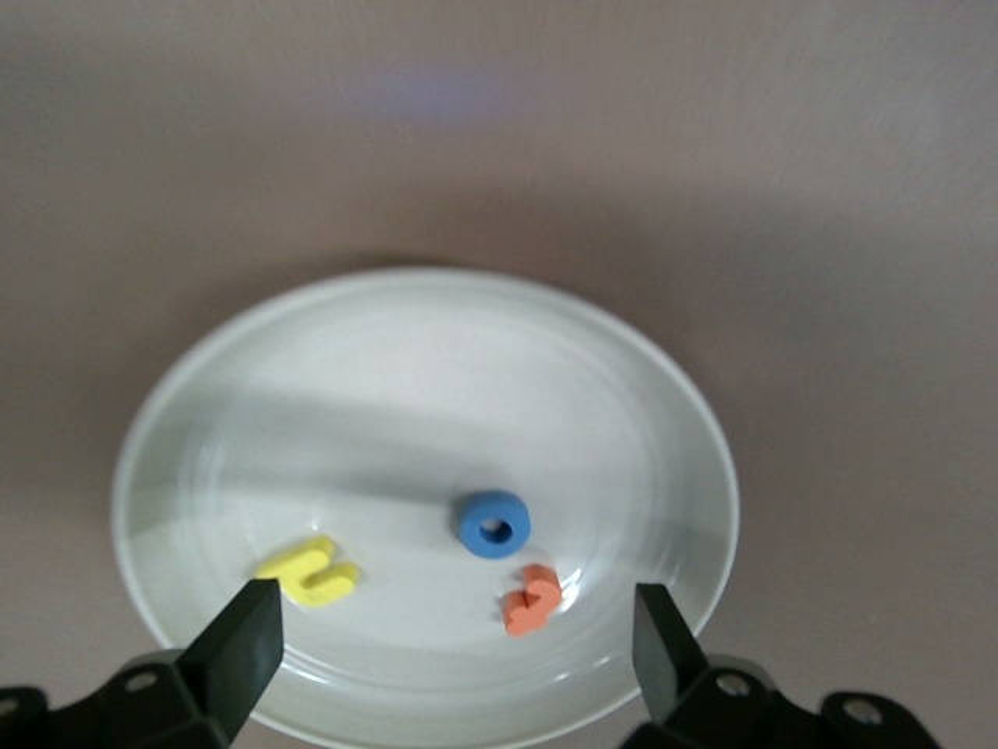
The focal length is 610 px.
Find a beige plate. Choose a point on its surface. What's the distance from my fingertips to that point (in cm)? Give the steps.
Where the fingertips would meet: pixel (463, 596), depth ≈ 16.4 cm
Beige plate: pixel (421, 359), depth ≈ 18.8 cm
Ahead = object depth − fingertip depth = 18.8 − 16.4 = 2.4 cm
Right of the fingertips ≈ -1.4 cm
Down from the fingertips ≈ -6.5 cm
Distance = √(ahead² + right² + down²) = √(2.4² + (-1.4)² + (-6.5)²) = 7.1 cm
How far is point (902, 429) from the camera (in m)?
0.216
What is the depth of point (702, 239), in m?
0.182
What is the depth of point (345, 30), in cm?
15.3
